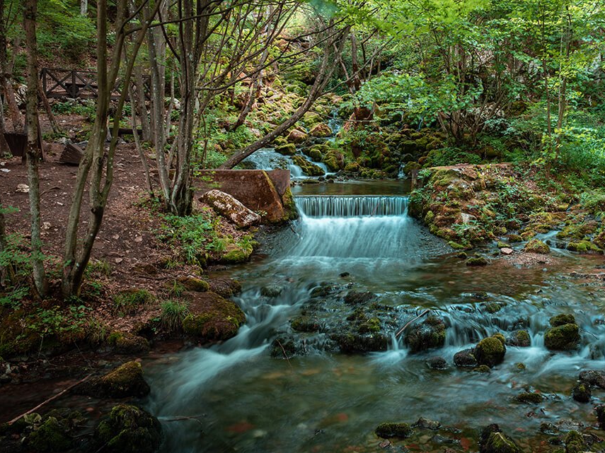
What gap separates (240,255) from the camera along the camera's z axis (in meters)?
7.92

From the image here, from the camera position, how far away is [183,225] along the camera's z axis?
770 centimetres

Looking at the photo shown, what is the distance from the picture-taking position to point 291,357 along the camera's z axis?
4.81 meters

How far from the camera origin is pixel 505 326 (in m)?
5.16

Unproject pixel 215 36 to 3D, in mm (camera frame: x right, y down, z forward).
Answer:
(-2217, -4861, 10048)

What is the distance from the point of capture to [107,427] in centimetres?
315

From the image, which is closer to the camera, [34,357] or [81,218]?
[34,357]

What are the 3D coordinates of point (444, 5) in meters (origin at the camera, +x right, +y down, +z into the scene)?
(2.83, -4.40, 7.67)

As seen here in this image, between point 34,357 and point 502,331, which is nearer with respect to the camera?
point 34,357

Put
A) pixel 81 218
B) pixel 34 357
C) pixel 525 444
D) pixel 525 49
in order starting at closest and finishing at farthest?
pixel 525 444, pixel 34 357, pixel 81 218, pixel 525 49

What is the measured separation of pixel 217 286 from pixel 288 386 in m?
2.56

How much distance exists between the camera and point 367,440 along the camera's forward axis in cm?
327

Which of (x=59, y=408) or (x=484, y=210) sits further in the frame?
(x=484, y=210)

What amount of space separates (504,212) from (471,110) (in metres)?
5.38

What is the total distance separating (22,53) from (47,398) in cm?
1654

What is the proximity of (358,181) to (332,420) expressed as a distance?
11.2 metres

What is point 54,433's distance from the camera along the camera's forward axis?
312 centimetres

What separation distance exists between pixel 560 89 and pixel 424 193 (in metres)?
4.60

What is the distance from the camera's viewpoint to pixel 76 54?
778 inches

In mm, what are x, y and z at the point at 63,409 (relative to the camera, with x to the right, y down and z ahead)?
(-2127, 1632, 3545)

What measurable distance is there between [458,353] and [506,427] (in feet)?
4.29

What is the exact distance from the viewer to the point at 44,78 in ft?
47.6

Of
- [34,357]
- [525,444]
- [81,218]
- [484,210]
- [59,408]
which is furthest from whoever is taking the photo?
[484,210]
